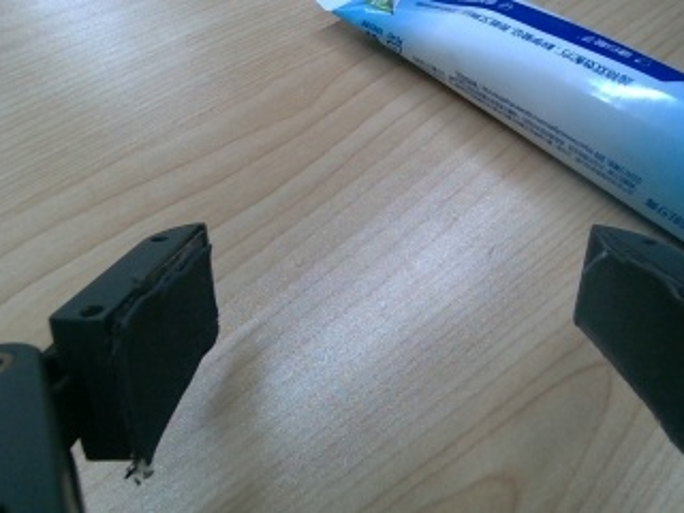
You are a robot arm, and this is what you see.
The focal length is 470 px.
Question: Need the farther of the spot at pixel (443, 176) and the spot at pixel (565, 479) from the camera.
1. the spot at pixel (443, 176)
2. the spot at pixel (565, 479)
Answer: 1

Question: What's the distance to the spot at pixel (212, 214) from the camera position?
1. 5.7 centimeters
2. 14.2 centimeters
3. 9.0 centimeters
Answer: 2

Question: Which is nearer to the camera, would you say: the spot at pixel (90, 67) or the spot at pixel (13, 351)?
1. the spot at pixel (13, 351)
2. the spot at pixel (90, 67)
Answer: 1

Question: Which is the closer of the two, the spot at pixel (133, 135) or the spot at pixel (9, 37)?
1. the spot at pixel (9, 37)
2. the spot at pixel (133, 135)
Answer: 2

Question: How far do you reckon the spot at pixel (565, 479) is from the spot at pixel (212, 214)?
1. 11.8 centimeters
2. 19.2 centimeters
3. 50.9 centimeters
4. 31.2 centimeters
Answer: 1

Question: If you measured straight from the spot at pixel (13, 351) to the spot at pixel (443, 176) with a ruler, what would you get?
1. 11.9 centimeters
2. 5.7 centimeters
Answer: 1

